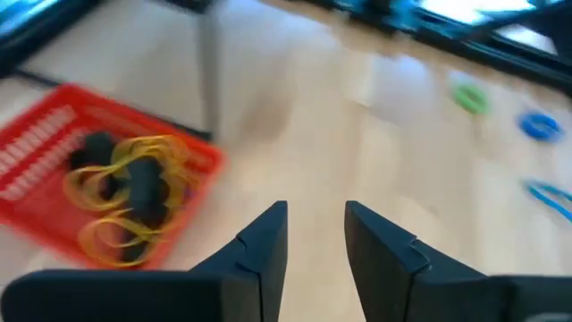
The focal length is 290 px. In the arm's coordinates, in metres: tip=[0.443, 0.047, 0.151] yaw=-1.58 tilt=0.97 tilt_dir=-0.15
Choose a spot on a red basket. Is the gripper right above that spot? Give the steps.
Red basket: pixel (42, 135)
Where the gripper would land: (264, 294)
Offset right in the picture ≈ -0.191 m
Offset up in the picture ≈ 0.105 m
Picture right, in the arm's axes = (cos(yaw), sin(yaw)) = (cos(-1.58), sin(-1.58)) = (-0.009, -1.000)
Picture up, in the arm's axes = (-sin(yaw), cos(yaw)) = (1.000, -0.009)
Move = offset right × picture right + offset up × picture up = -0.191 × (-0.009, -1.000) + 0.105 × (1.000, -0.009) = (0.107, 0.190) m
New position = tip + move = (0.443, 0.047) + (0.107, 0.190) = (0.550, 0.237) m
Distance to move = √(0.107² + 0.190²) = 0.218 m
Lined up (within 0.02 m)? 0.218 ≥ 0.02, so no
